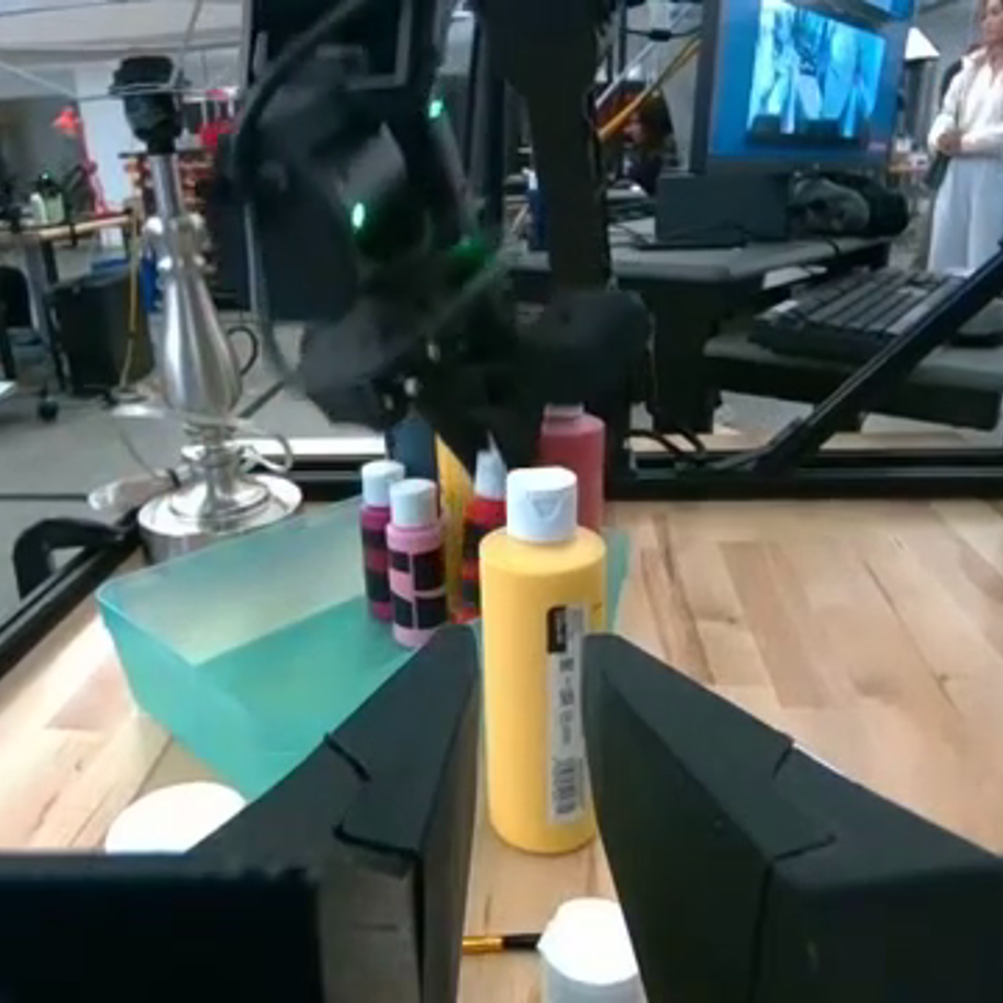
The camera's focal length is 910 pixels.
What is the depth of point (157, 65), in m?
0.575
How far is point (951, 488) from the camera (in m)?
0.712
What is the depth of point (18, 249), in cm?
343.0
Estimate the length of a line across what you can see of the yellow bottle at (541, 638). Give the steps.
Real size: about 16.2 cm
Edge pixels: (541, 469), (541, 851)
Size in pixels = 851 - 469 = 382 px
